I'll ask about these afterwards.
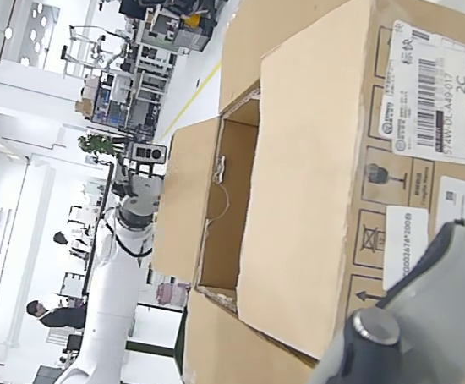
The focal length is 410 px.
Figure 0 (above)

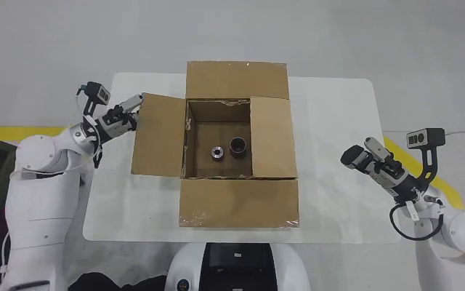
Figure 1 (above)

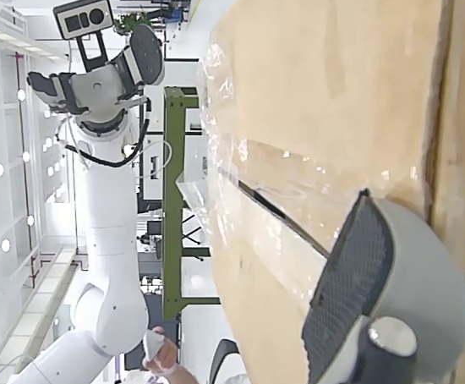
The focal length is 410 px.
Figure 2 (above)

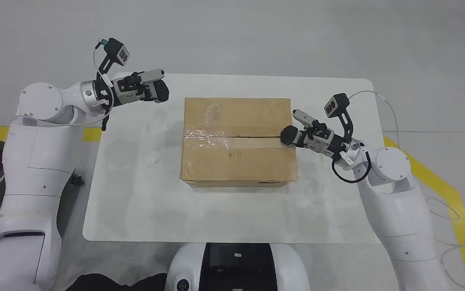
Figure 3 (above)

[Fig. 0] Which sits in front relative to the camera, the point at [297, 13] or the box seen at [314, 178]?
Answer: It's the box seen at [314, 178].
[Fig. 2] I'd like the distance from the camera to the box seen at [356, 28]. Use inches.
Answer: 4.4 inches, roughly.
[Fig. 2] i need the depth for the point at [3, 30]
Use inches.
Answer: Its depth is about 229.2 inches.
